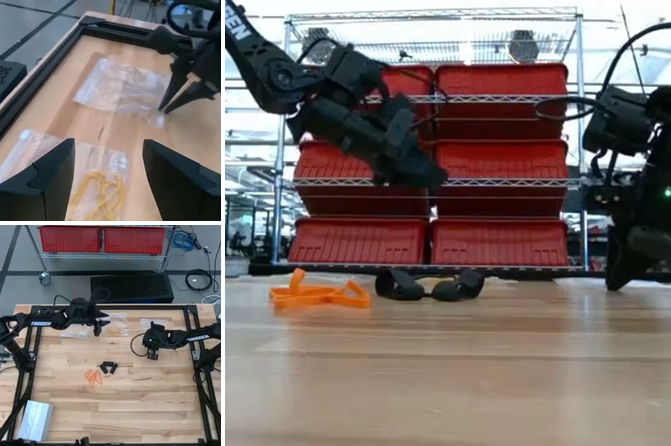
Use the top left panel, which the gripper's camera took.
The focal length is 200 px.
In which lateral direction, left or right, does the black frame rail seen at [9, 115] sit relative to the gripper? left
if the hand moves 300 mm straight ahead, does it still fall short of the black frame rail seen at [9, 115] Nope
